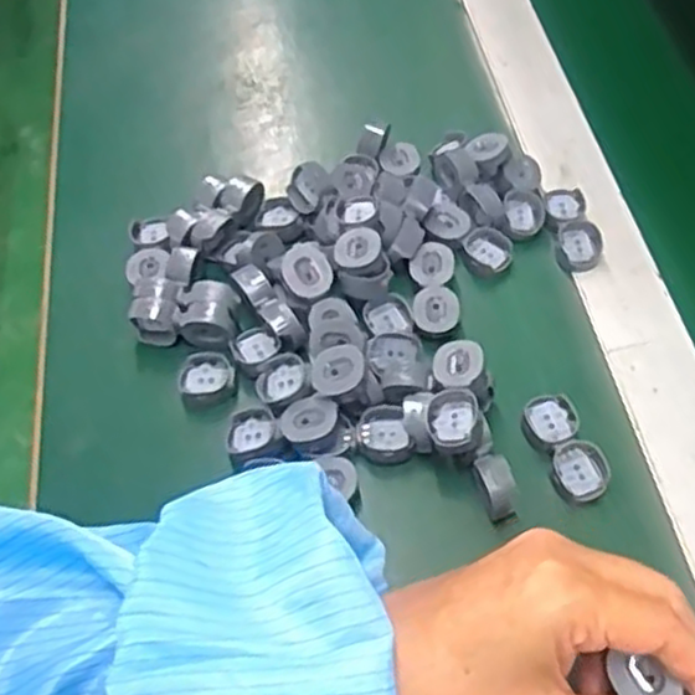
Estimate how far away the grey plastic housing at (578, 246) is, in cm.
49.7
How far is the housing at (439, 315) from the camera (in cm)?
46.5
